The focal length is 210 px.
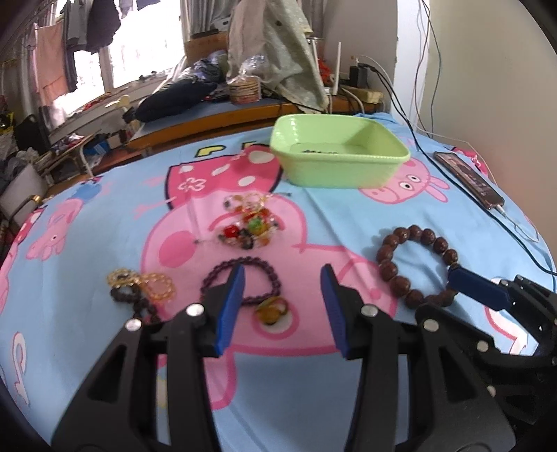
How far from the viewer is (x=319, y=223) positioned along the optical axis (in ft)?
0.698

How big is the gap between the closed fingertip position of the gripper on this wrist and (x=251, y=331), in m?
0.050

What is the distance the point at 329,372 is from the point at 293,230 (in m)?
0.132

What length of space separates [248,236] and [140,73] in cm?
195.3

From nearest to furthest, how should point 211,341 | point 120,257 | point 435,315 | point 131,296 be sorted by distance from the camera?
point 211,341, point 435,315, point 131,296, point 120,257

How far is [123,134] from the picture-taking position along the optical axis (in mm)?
1342

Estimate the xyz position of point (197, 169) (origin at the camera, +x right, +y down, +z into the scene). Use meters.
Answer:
(-0.134, -0.079, 0.315)

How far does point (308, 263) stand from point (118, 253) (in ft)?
0.677

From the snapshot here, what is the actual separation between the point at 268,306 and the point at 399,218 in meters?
0.167

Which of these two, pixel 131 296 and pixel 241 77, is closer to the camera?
pixel 131 296

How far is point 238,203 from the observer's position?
241 mm

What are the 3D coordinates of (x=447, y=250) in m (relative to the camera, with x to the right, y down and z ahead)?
(0.163, 0.031, 0.163)

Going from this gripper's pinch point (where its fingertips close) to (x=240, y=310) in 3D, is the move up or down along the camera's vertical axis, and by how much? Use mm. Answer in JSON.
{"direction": "down", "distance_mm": 34}

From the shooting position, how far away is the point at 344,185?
0.818 ft

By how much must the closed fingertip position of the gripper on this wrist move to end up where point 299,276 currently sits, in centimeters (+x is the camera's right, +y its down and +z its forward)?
(1.5, 1.1, 3.9)

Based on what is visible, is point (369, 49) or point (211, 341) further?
point (369, 49)

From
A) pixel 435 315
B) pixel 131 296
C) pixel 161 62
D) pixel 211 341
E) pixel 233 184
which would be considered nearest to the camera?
pixel 211 341

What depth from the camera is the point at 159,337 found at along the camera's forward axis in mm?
64

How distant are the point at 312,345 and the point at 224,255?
0.108 meters

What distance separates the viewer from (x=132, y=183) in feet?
0.990

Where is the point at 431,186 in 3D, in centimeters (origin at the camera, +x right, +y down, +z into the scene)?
(21.9, -4.9, 25.7)

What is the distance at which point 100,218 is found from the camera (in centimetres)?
23.4

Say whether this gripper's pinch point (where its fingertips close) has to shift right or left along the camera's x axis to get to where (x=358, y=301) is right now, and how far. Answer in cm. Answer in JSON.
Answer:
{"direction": "right", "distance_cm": 3.3}

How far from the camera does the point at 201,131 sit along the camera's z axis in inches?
17.76

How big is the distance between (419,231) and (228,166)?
0.259m

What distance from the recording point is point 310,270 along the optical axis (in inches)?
6.82

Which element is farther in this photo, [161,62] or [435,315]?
[161,62]
